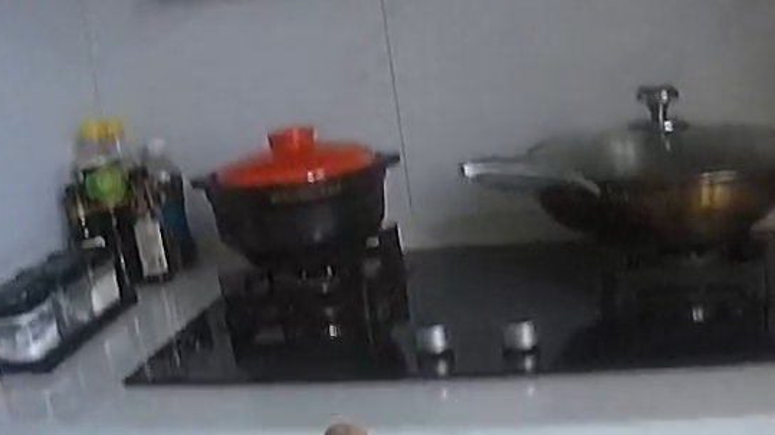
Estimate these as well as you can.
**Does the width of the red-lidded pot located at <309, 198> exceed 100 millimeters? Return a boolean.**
true

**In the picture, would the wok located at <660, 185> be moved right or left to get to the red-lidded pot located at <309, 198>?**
left

